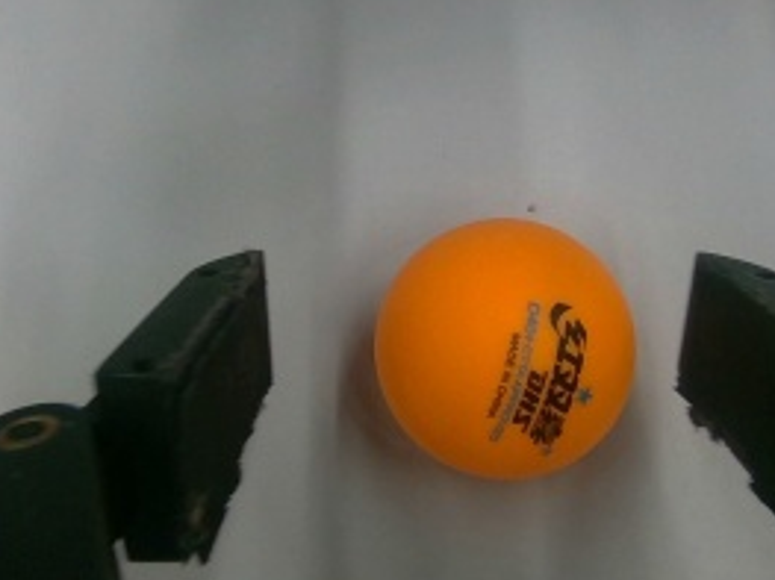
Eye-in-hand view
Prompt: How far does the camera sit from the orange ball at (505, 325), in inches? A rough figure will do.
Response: 3 in

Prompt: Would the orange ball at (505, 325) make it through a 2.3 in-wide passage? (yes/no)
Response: yes

